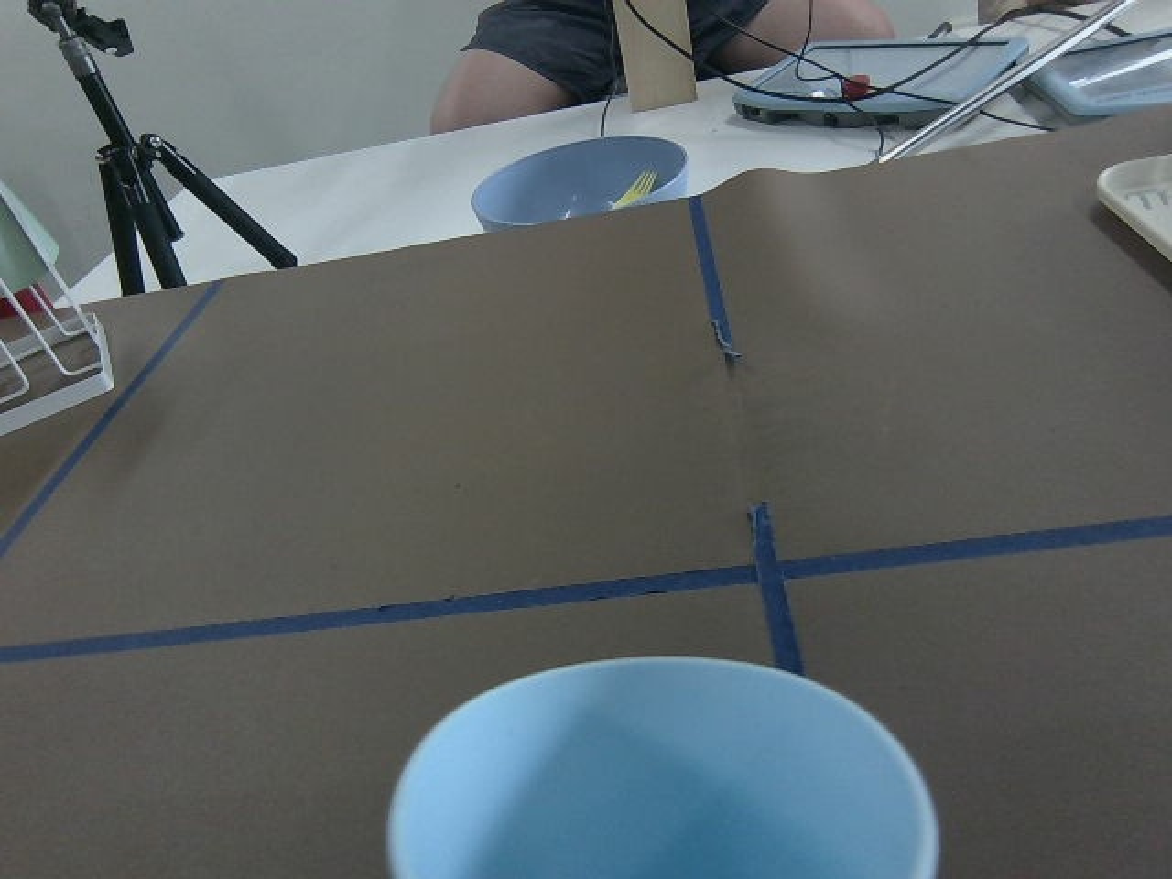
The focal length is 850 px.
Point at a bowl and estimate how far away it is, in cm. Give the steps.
Position in the image: (579, 178)
Endpoints: (471, 200), (686, 157)
Span in pixels = √((686 - 471)² + (200 - 157)²) = 219 px
True span ≈ 19.6 cm
Distance = focal length · true span / span in pixels = 850 · 19.6 / 219 = 76.1 cm
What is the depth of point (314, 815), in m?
0.290
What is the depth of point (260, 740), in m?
0.319
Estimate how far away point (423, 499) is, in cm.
41.9
